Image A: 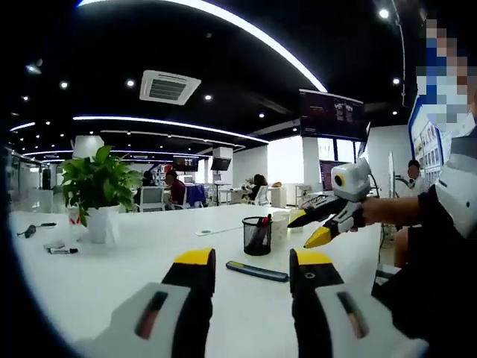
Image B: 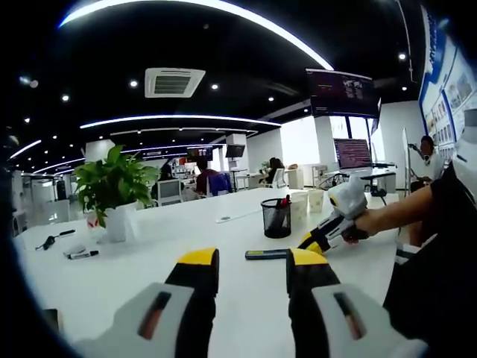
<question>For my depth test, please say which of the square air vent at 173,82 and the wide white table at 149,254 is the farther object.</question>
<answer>the square air vent</answer>
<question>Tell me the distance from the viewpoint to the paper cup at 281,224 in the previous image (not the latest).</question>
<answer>19.1 inches</answer>
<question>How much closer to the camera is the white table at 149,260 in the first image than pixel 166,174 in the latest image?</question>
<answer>89.0 inches</answer>
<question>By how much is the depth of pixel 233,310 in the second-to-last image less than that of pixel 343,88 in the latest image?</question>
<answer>24.9 inches</answer>
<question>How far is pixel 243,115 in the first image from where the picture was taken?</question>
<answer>161.2 inches</answer>
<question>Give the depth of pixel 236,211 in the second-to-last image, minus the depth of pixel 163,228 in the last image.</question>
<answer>20.9 inches</answer>
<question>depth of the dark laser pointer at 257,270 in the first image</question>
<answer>12.0 inches</answer>
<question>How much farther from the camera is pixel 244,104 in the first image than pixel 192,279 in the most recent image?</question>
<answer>134.6 inches</answer>
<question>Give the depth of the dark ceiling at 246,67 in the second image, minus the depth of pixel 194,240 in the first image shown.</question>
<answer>73.3 inches</answer>
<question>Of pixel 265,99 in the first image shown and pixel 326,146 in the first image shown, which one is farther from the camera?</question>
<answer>pixel 326,146 in the first image shown</answer>
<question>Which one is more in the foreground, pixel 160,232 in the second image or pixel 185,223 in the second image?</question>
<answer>pixel 160,232 in the second image</answer>
